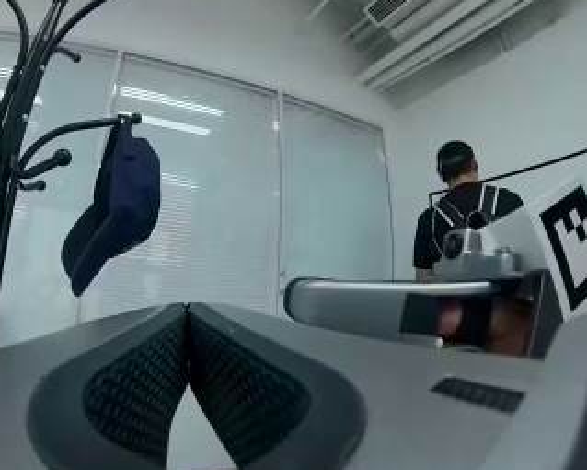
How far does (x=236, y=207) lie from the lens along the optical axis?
1424 mm

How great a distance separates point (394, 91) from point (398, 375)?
273.7 centimetres

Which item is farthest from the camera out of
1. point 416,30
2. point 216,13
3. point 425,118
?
point 425,118

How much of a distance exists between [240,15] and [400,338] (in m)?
2.02

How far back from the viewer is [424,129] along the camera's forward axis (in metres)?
2.14

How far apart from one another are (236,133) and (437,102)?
1.64 metres

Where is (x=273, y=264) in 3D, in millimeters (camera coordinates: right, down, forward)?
(-106, 160, 1558)

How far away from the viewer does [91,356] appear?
0.06 m

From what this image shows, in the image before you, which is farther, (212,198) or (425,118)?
(425,118)

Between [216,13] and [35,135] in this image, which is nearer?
[35,135]

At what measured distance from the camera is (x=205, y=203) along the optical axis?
1321 mm

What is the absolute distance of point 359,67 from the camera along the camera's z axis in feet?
7.01

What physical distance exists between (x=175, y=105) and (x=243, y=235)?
769 mm

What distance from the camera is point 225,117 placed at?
54.72 inches

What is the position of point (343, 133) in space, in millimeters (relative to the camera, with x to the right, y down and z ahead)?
(375, -690, 1945)

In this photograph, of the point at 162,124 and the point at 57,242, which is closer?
the point at 57,242

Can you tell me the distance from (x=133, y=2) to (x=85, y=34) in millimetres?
380

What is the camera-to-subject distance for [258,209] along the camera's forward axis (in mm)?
1503

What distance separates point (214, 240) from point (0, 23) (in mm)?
1663

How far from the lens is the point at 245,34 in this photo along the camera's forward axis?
149.1cm

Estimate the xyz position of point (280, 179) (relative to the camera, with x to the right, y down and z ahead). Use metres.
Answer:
(-0.066, -0.312, 1.602)

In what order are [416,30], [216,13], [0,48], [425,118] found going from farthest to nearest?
[425,118], [416,30], [216,13], [0,48]

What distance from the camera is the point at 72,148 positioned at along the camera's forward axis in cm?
92.2
